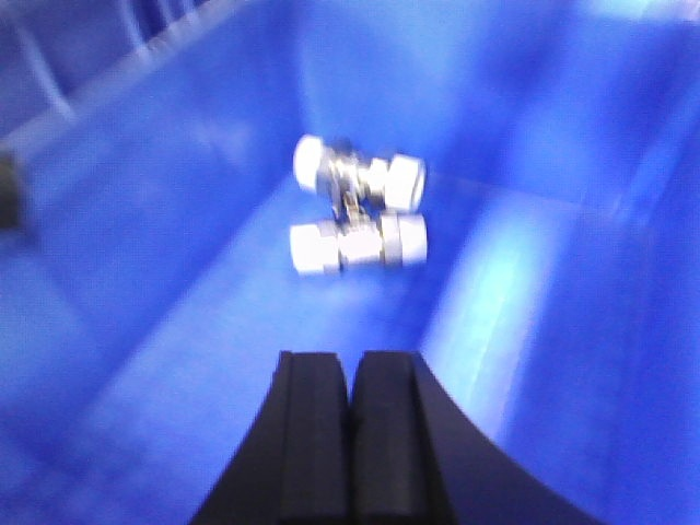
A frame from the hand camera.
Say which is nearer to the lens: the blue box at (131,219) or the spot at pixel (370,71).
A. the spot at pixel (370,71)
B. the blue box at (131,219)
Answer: B
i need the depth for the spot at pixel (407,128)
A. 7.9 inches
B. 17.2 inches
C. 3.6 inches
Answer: B
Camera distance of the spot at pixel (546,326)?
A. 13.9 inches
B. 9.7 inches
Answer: A
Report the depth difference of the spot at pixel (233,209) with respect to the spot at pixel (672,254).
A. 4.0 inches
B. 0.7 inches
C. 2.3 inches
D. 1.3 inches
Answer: C
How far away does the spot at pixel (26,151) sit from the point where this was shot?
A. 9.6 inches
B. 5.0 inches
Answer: A
